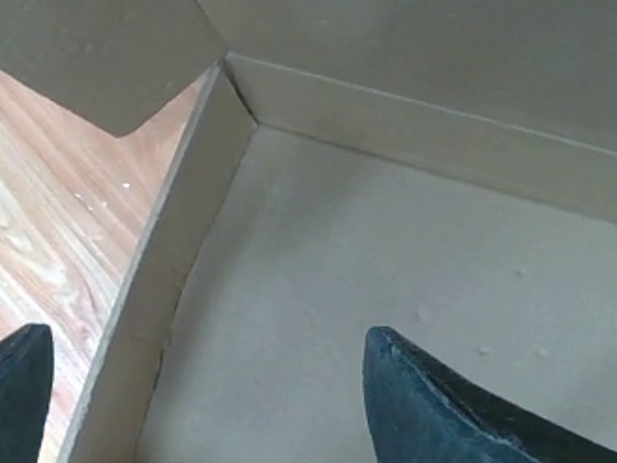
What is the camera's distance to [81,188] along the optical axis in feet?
1.184

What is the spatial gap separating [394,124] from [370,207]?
0.058 m

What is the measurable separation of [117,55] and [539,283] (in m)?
0.207

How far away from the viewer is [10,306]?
350mm

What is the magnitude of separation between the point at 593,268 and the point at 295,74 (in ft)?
0.518

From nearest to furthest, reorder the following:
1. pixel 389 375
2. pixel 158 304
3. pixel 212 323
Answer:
1. pixel 389 375
2. pixel 158 304
3. pixel 212 323

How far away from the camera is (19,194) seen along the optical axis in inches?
14.30

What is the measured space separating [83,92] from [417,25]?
0.108m

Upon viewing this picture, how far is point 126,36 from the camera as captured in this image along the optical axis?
228mm

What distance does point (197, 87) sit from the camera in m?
0.364

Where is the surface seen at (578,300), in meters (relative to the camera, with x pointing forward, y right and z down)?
(0.331, 0.115, 0.030)

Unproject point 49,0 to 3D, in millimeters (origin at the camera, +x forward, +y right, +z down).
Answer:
(188, -69, -61)

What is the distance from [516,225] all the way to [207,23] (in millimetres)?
168

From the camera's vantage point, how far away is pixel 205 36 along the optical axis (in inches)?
10.48

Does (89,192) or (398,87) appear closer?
(398,87)

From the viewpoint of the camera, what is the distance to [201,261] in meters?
0.347

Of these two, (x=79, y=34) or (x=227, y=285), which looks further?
(x=227, y=285)

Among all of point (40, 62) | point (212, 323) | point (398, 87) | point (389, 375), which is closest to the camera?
point (389, 375)

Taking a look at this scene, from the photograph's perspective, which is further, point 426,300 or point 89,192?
point 89,192

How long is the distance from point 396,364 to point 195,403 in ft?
0.737

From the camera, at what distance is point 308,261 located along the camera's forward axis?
34.4cm

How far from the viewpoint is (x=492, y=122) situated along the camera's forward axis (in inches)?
10.31

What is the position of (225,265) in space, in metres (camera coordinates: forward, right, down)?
(0.346, -0.040, 0.016)
